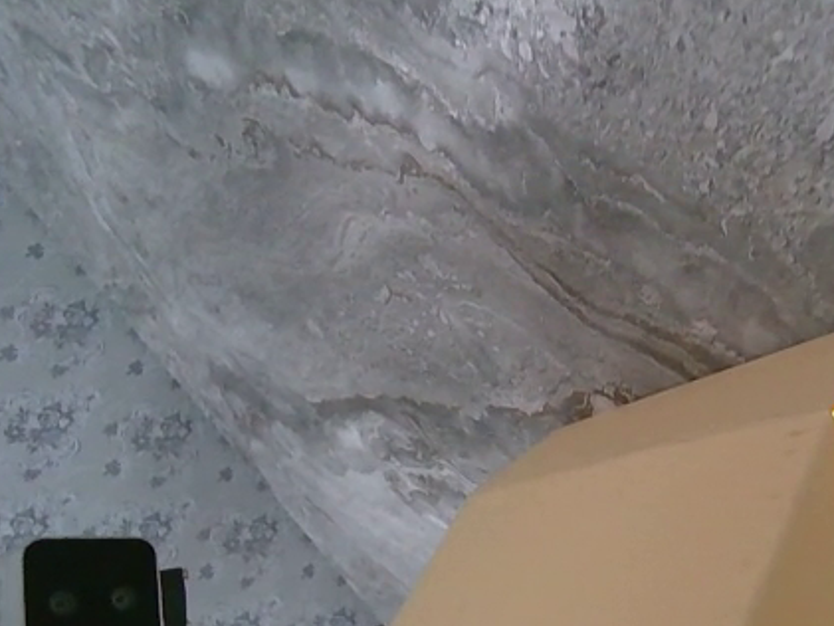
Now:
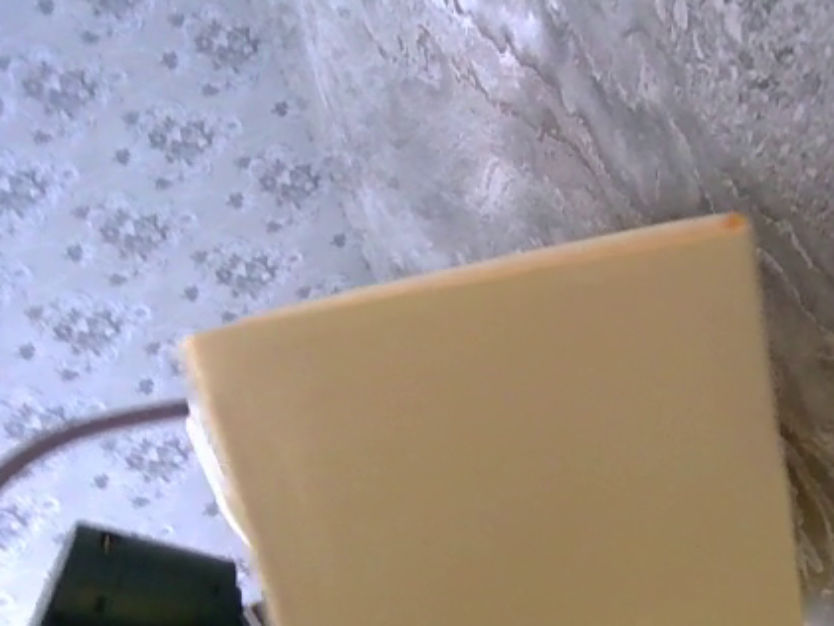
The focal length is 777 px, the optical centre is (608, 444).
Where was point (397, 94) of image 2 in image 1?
[216, 189]
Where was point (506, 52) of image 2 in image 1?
[354, 118]
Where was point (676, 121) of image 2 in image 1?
[533, 129]
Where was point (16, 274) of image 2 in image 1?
out of view
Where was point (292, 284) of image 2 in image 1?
[96, 423]
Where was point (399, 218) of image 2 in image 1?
[223, 315]
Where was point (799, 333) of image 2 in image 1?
[664, 254]
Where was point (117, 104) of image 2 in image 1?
out of view
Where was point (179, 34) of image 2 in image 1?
out of view
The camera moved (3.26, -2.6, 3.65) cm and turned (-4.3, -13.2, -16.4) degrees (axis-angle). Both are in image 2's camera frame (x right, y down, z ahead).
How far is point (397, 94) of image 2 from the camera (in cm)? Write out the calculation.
In image 1: (216, 189)
Lens distortion: small
With the camera's turn undone = (216, 189) rotated by (4.3, 13.2, 16.4) degrees = (499, 72)
Parallax in x = 499 − 397 = 102 px
Pixels from centre = 499 − 608 = -109 px
Depth = (focal length × move right − pixels from centre × move ahead) / parallax = (777 × 3.26 − (-109) × 3.65) / 102 = (2533.02 − (-397.85)) / 102 = 2930.87 / 102 = 28.7 cm
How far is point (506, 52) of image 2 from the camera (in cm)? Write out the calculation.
In image 1: (354, 118)
Lens distortion: small
With the camera's turn undone = (354, 118) rotated by (4.3, 13.2, 16.4) degrees = (643, 26)
Parallax in x = 643 − 506 = 137 px
Pixels from centre = 643 − 608 = 35 px
Depth = (focal length × move right − pixels from centre × move ahead) / parallax = (777 × 3.26 − 35 × 3.65) / 137 = (2533.02 − 127.75) / 137 = 2405.27 / 137 = 17.6 cm
